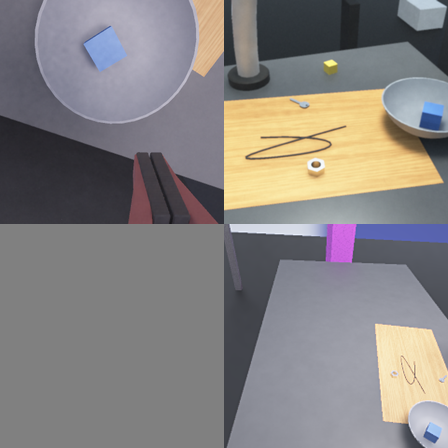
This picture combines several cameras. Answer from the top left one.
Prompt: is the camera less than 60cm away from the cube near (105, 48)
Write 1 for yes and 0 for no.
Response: 1

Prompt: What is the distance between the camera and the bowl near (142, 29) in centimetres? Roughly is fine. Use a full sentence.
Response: From the viewpoint of this photo, the bowl near (142, 29) is 28cm away.

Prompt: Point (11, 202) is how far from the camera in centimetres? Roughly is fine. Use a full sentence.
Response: The image puts point (11, 202) at a depth of 33cm.

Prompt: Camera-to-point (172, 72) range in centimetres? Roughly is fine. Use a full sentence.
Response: Point (172, 72) lies at roughly 27cm from the camera.

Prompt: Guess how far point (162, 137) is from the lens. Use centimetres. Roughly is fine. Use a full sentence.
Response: In camera coordinates, point (162, 137) has a depth of 34cm.

